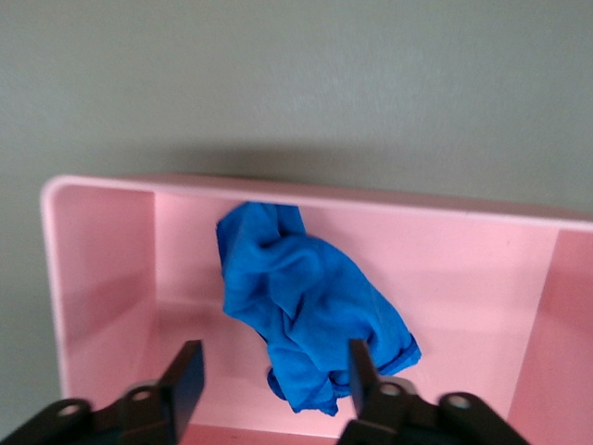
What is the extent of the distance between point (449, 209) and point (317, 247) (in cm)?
9.6

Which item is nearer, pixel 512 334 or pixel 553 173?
pixel 553 173

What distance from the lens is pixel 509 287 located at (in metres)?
0.273

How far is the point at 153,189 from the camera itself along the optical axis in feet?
0.551

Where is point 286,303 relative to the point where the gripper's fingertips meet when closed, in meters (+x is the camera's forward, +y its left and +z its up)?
(0.069, -0.003, 0.008)

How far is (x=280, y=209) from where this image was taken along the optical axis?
25.3cm

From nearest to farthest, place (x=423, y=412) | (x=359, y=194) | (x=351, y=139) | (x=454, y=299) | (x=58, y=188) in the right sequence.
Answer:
1. (x=423, y=412)
2. (x=58, y=188)
3. (x=359, y=194)
4. (x=351, y=139)
5. (x=454, y=299)

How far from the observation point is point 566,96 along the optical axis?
24.0cm

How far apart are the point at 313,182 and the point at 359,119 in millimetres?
54

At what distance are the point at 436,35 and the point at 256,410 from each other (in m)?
0.323

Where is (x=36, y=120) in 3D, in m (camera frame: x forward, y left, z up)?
(0.257, 0.189, 0.075)

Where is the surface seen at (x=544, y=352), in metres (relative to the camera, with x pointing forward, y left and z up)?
(0.266, -0.184, -0.097)

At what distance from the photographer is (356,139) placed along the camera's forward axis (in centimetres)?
25.2

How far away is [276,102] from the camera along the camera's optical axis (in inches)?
9.74

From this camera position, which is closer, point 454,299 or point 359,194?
point 359,194

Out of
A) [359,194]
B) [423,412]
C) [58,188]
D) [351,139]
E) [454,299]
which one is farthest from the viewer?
[454,299]

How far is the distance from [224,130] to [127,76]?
2.99 inches

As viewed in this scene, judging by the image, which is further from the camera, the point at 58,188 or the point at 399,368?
the point at 399,368

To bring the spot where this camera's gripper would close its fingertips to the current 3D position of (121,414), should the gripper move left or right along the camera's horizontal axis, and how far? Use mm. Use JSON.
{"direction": "left", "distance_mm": 41}

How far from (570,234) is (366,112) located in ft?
0.545

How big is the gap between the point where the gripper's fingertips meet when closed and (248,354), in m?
0.145

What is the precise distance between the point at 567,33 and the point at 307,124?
178mm

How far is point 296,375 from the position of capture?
9.60 inches

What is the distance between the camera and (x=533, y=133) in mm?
246

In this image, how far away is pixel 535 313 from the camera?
0.277 meters

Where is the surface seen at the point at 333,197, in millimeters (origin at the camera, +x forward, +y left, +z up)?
(181, -17, 13)

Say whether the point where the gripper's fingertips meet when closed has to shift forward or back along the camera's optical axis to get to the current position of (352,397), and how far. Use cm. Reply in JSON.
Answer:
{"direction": "back", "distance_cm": 2.6}
